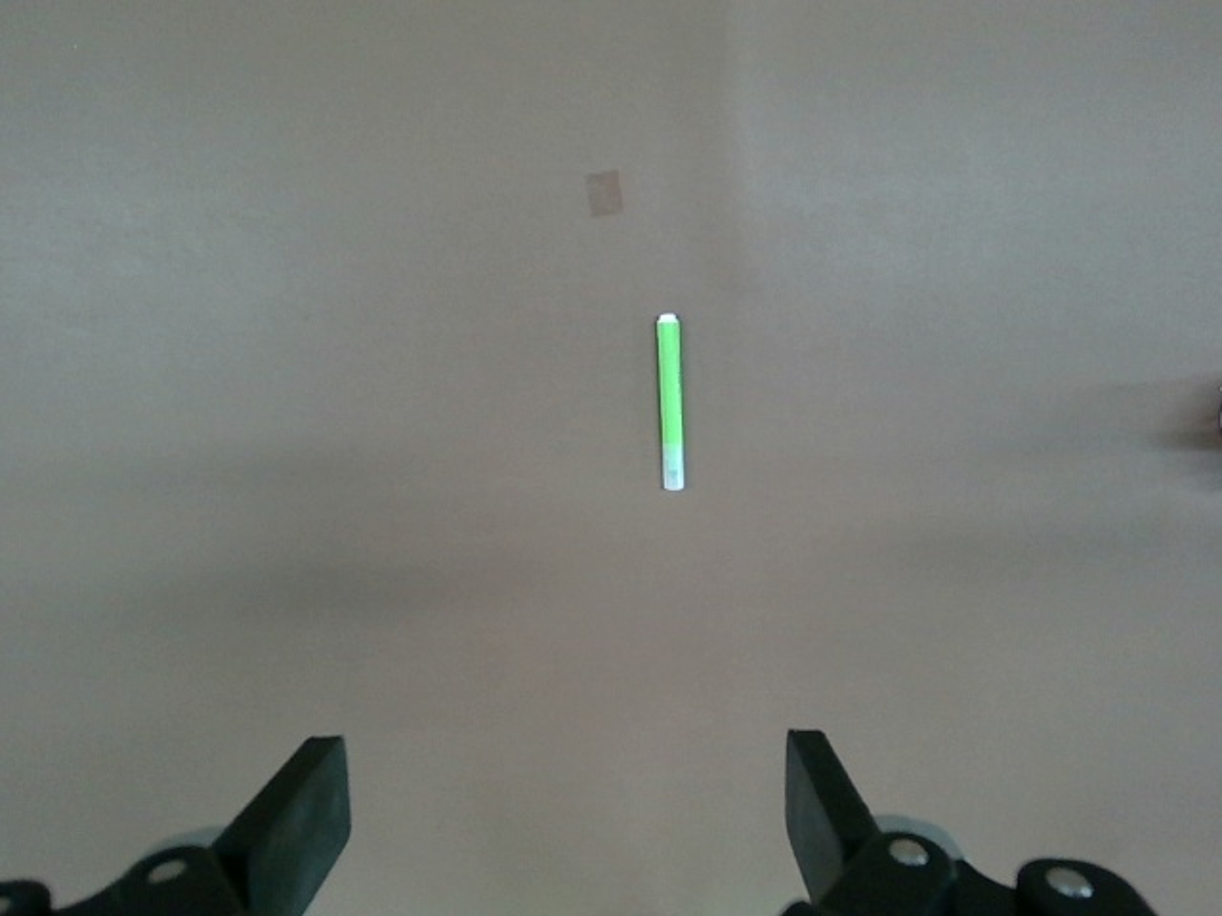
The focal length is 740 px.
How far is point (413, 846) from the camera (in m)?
0.631
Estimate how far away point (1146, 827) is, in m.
0.652
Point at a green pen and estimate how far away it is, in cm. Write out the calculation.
Pixel: (669, 323)
Opposite edges: (668, 313), (673, 489)
Span in the image = sqrt((673 - 668)^2 + (489 - 313)^2) = 176 px
Real span ≈ 13.3 cm
Depth = focal length * real span / span in the image = 740 * 13.3 / 176 = 55.9 cm
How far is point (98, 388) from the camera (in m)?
0.546
